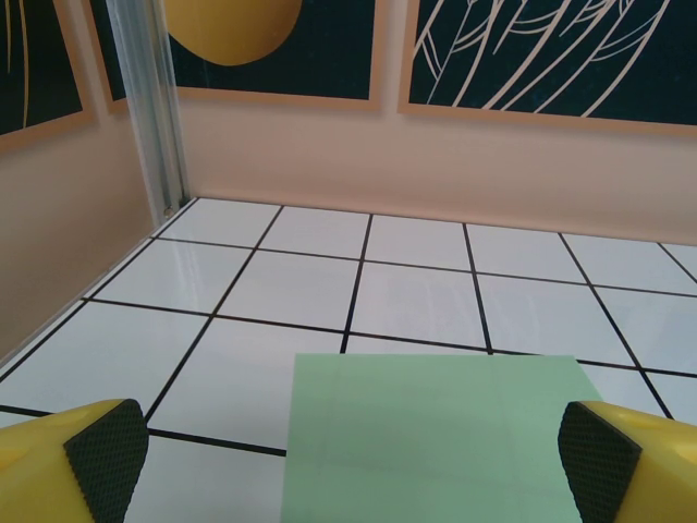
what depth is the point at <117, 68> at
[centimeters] Depth: 42cm.
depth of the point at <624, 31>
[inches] It's roughly 15in from the lens.
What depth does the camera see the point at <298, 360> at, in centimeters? Maybe 28cm.
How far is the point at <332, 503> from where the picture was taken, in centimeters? Its depth is about 20cm.
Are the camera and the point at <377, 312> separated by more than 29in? No
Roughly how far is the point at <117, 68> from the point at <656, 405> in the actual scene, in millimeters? Just about 528mm.
